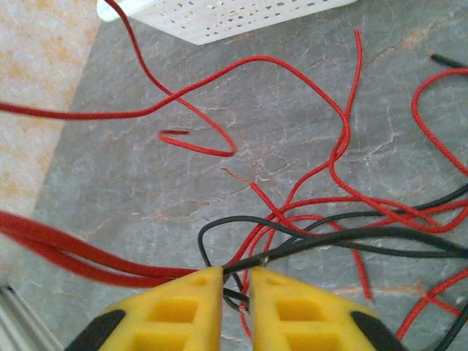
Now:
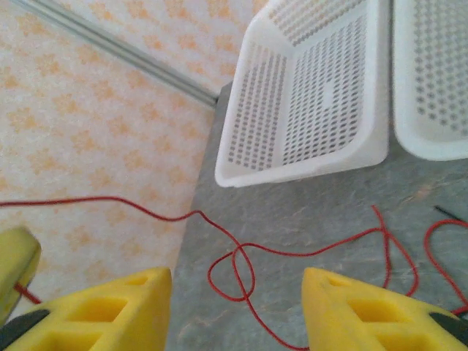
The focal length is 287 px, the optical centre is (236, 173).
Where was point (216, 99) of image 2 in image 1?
out of view
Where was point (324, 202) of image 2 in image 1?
[261, 68]
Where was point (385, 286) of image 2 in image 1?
[338, 172]
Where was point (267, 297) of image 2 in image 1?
[165, 200]
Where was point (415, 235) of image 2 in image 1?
[394, 99]
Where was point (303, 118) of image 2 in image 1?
out of view
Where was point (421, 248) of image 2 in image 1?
[401, 116]
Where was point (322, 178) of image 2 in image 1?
[263, 36]
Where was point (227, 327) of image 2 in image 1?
[107, 240]
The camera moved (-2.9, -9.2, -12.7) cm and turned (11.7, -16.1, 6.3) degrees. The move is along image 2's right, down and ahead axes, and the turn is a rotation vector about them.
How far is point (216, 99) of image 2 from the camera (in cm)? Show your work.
Match in image 1: out of view, so can't triangulate
Depth ≈ 86.6 cm
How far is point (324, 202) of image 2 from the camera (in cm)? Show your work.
Match in image 1: (261, 68)
Lens distortion: small
With the camera's turn undone = (261, 68) rotated by (-11.7, 16.1, -6.3) degrees = (334, 120)
Parallax in y = 120 - 202 = -82 px
Pixels from centre = 120 - 173 = -53 px
Depth = (focal length · move down - pixels from centre · move ahead) / parallax = (287 · (-9.2) - (-53) · (-12.7)) / (-82) = (-2640.4 - 673.1) / (-82) = -3313.5 / (-82) = 40.4 cm
